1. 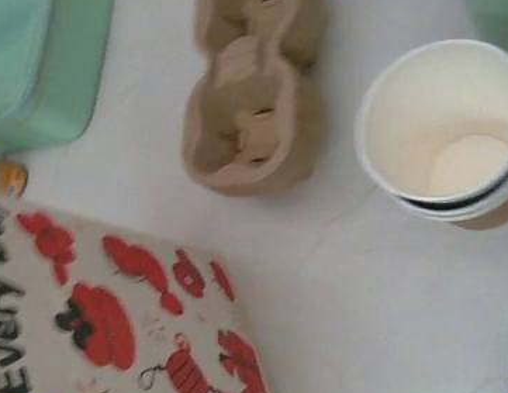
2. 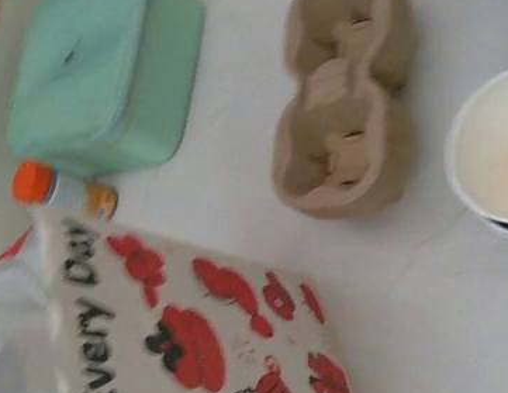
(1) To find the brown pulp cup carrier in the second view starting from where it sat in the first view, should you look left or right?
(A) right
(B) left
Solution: (A)
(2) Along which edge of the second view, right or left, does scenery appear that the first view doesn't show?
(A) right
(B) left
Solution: (B)
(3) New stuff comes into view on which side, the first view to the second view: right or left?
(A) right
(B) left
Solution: (B)
